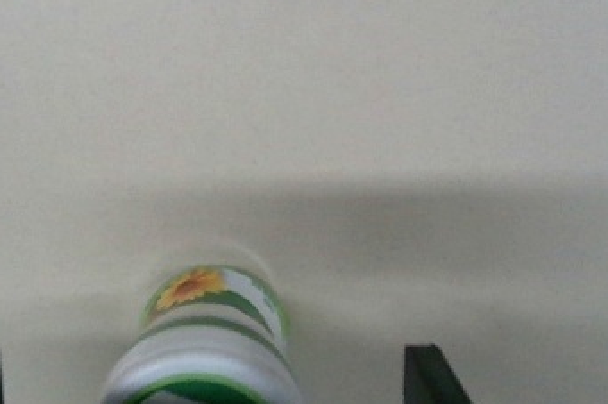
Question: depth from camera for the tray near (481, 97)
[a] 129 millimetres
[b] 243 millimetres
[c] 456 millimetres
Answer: b

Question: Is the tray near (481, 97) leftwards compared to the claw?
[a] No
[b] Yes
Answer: a

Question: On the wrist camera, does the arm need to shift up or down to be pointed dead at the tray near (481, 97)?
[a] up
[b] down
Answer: a

